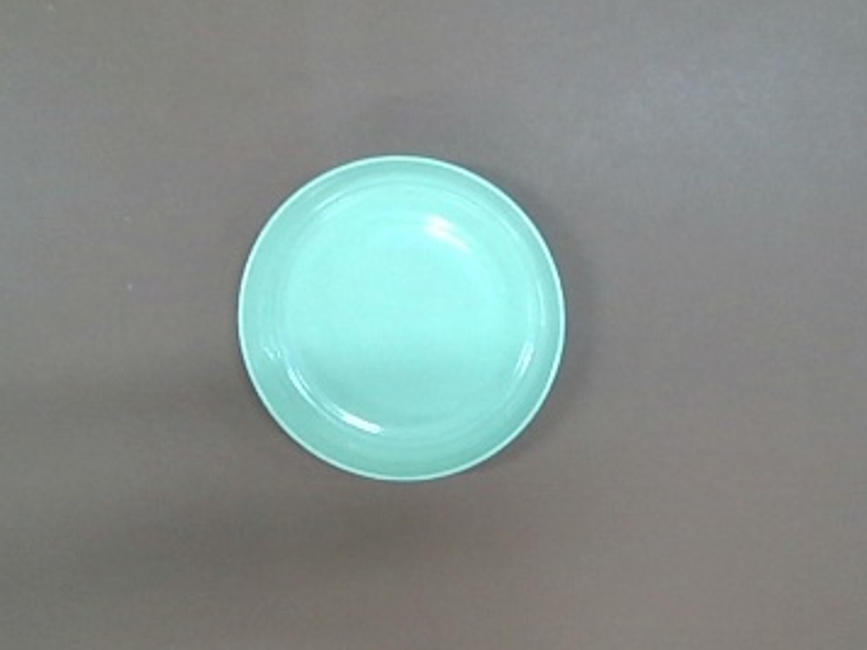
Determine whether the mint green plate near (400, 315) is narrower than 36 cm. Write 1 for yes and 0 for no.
1
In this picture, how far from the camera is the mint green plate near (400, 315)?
About 59.4 cm
